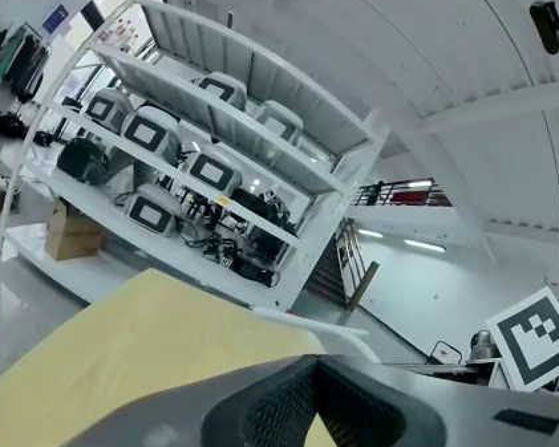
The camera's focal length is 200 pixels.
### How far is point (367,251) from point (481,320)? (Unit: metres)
4.04 m

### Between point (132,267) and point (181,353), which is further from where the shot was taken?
point (132,267)

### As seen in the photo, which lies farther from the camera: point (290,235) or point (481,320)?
point (481,320)

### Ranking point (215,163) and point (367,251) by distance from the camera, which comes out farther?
point (367,251)

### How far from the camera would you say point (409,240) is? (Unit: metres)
4.68 m

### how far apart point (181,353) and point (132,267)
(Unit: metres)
1.57 m

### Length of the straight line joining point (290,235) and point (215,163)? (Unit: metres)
0.62 m

